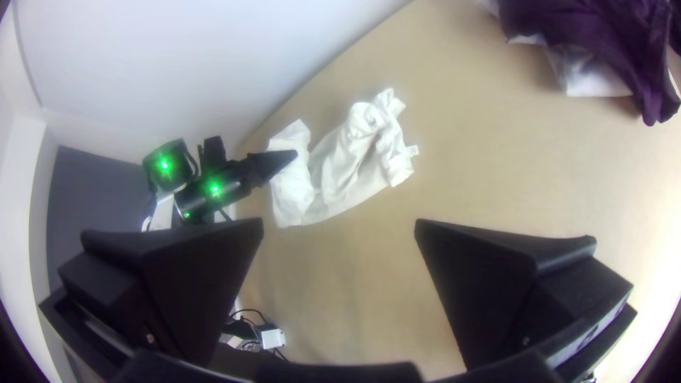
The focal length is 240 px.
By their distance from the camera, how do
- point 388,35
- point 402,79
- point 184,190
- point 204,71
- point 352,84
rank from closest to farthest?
point 184,190, point 402,79, point 388,35, point 352,84, point 204,71

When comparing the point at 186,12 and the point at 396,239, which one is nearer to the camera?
the point at 396,239

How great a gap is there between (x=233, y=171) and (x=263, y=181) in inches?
1.85

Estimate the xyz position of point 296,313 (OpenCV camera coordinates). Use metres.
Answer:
(-0.109, 0.366, 0.502)

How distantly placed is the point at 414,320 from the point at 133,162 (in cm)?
188.1

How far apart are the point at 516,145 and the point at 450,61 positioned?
169mm

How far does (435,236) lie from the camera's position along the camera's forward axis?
8.9 cm

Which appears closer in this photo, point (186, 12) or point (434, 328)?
point (434, 328)

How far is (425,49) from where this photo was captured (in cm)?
36.9

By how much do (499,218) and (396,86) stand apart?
0.899 feet

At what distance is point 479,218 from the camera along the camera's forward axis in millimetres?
266

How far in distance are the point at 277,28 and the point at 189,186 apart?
487 millimetres

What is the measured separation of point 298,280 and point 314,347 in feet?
0.566

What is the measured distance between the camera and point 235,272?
3.16 inches

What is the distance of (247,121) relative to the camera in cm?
100.3

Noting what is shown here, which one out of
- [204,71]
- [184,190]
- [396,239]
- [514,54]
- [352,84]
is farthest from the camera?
[204,71]

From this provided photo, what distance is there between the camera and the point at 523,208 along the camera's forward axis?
0.739 ft

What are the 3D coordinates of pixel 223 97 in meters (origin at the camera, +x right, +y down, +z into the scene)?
(-0.447, -0.248, 0.825)

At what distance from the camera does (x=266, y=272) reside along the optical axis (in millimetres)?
637

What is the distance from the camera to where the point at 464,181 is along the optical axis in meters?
0.291

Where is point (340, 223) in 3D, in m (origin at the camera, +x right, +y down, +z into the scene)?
(-0.002, 0.114, 0.449)

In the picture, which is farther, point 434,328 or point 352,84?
point 352,84

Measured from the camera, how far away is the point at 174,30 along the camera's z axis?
48.9 cm
